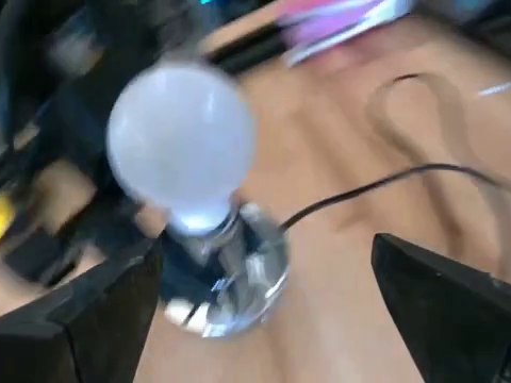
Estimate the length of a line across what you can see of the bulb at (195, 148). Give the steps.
True size ~ 5.5 cm
Edges: (122, 93), (240, 182)
Size in the image = sqrt((240 - 122)**2 + (182 - 93)**2) = 148 px
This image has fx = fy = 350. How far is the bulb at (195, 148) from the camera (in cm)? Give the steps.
Distance from the camera = focal length * true size / size in the image = 350 * 5.5 / 148 = 13.0 cm
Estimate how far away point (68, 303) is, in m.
0.065
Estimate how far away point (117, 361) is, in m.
0.075
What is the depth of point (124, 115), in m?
0.127
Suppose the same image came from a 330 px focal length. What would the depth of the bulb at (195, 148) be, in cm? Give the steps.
Distance from the camera = focal length * true size / size in the image = 330 * 5.5 / 148 = 12.3 cm
